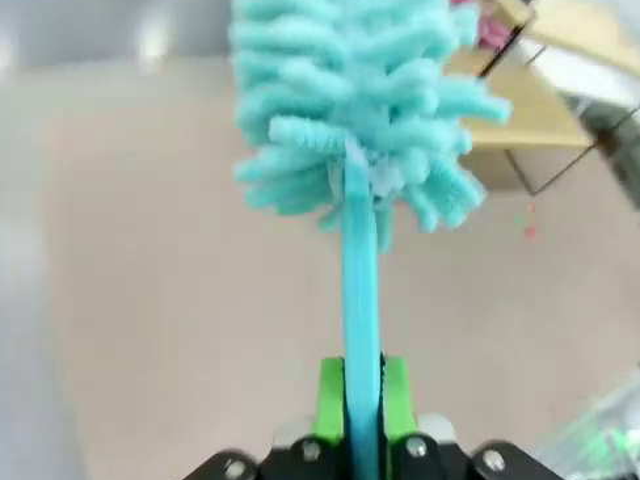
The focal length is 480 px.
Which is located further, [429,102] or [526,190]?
[526,190]

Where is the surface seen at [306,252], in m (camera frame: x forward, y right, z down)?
(0.584, -0.017, 0.015)

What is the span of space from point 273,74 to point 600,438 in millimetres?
1021

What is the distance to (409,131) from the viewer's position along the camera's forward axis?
0.12 m

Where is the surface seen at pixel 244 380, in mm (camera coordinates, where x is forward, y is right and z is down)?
(475, -79, 145)

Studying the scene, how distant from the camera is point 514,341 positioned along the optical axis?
642 mm

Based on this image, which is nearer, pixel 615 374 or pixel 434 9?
pixel 434 9

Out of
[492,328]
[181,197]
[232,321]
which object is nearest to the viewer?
[232,321]

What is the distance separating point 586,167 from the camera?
99.8 cm

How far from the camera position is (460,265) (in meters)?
0.67

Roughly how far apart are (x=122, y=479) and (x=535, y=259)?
2.276 ft

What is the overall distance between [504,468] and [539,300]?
0.70m

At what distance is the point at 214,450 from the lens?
16.77 inches

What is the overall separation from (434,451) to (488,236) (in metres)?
0.68

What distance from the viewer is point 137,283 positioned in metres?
0.48

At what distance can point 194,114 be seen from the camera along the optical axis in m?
0.63

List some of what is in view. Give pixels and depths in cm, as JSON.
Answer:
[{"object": "fluffy teal duster", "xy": [352, 97], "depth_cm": 11.8}]

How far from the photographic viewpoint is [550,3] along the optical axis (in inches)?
18.56
